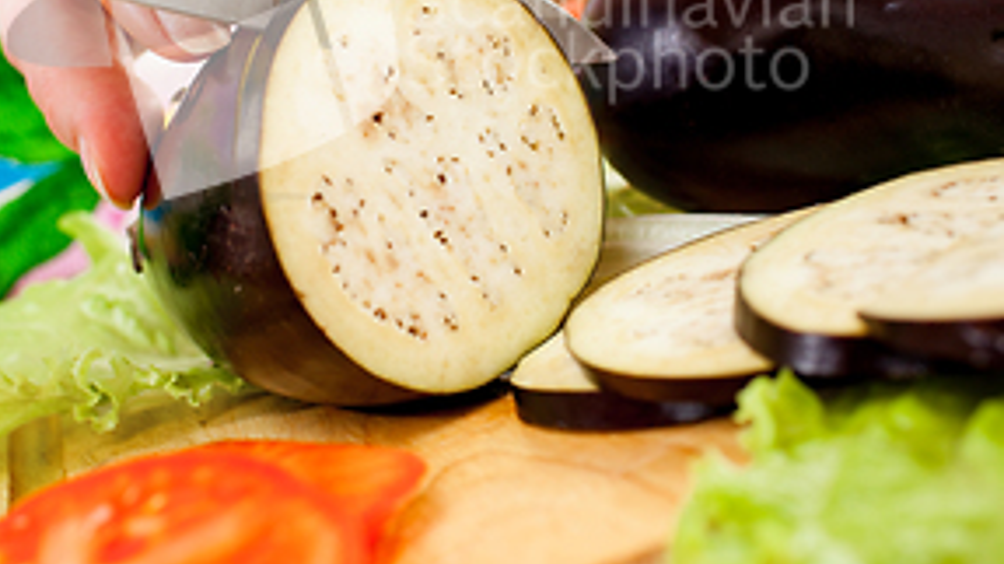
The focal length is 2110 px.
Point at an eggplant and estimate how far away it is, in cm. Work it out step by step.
Position in the image: (379, 190)
Edges: (183, 320), (568, 64)
Size in pixels = √((568 − 183)² + (320 − 64)²) = 462 px
Real size ≈ 10.5 cm
Depth = focal length × real size ÷ size in pixels = 2110 × 10.5 ÷ 462 = 48.0 cm
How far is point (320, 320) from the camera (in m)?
0.46
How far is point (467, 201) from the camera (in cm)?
48.7
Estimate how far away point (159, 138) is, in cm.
50.3
